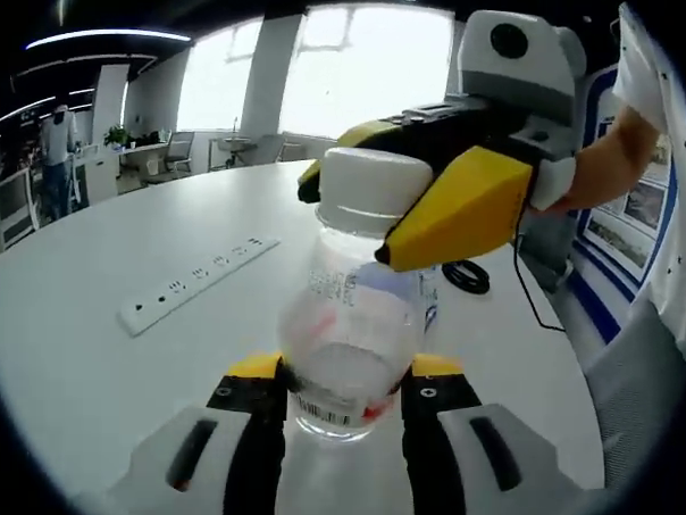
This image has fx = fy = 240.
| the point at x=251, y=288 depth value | 288 mm. |
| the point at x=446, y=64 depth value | 1582 mm. |
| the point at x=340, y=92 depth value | 2131 mm. |
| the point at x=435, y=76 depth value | 1711 mm. |
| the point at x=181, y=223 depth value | 405 mm. |
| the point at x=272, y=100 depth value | 2346 mm. |
